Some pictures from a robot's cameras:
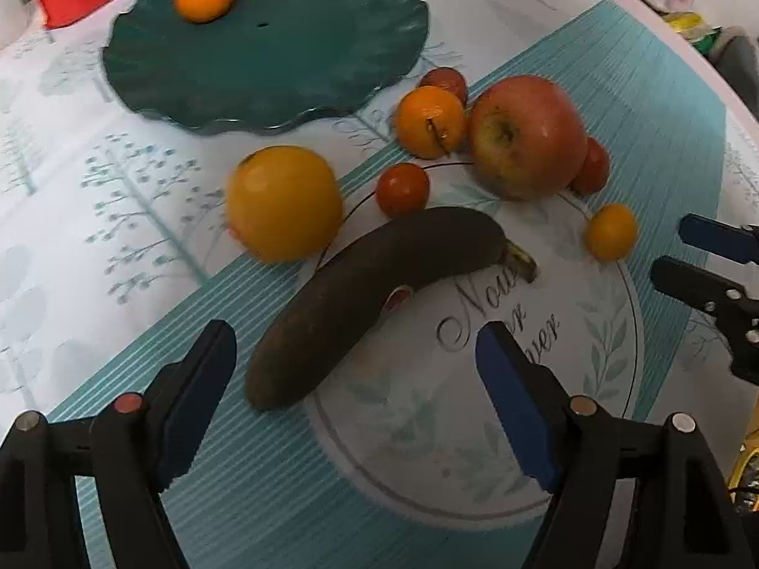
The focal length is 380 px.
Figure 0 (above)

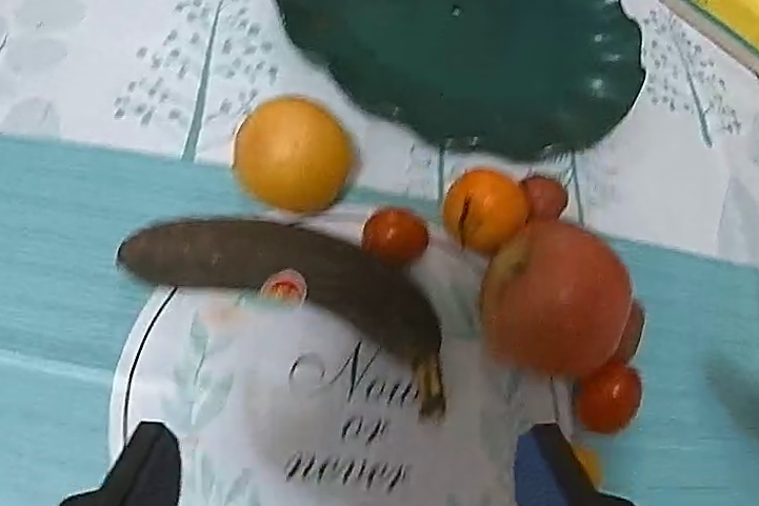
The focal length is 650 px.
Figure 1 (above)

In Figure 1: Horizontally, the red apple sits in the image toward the right.
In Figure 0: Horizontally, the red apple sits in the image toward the right.
